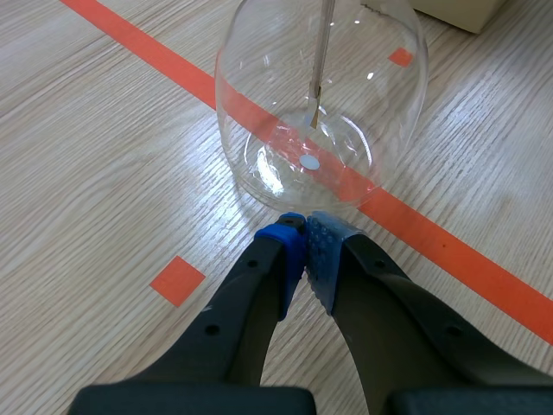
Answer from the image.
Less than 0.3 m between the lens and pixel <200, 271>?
Yes

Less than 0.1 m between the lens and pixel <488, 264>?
No

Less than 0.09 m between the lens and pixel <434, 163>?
No

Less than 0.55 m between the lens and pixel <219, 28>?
Yes

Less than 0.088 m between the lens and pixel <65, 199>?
No

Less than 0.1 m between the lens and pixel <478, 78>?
No

